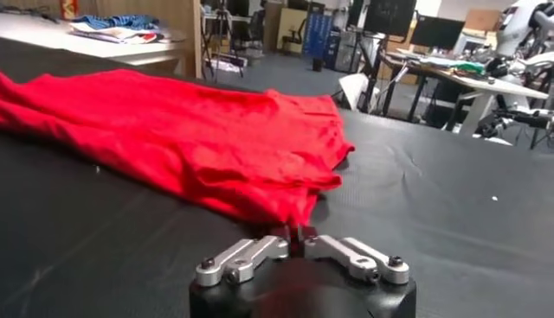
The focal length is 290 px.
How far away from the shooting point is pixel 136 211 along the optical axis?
237 millimetres

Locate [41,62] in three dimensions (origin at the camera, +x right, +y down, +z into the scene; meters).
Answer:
(-0.493, -0.210, 0.588)

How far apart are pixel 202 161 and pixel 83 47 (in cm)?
81.1

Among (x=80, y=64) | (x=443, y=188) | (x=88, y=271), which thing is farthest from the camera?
(x=80, y=64)

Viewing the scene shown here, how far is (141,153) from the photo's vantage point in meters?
0.29

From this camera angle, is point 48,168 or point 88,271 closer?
point 88,271

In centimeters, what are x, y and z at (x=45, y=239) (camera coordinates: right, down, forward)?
(-16.4, 5.4, 19.8)

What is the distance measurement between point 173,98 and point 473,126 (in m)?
1.51

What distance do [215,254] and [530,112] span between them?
151.6 centimetres

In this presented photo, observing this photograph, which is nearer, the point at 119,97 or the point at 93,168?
the point at 93,168

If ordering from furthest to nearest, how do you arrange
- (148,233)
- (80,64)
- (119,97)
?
(80,64) > (119,97) > (148,233)

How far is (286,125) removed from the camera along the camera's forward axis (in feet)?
1.45

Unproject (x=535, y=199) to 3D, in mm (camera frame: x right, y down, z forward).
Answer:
(315, 44, 346)

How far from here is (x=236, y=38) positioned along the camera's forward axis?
577.0cm

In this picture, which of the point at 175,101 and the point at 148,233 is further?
the point at 175,101

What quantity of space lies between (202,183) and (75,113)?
0.21 metres

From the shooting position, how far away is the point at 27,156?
0.28 meters

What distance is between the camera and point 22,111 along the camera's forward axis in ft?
1.03

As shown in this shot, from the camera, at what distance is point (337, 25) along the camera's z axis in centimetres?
670.0

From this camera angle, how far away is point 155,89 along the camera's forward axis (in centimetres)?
48.7

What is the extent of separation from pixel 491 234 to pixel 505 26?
2.61 meters

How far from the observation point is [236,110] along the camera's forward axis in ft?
1.56

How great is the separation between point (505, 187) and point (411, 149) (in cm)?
12.6
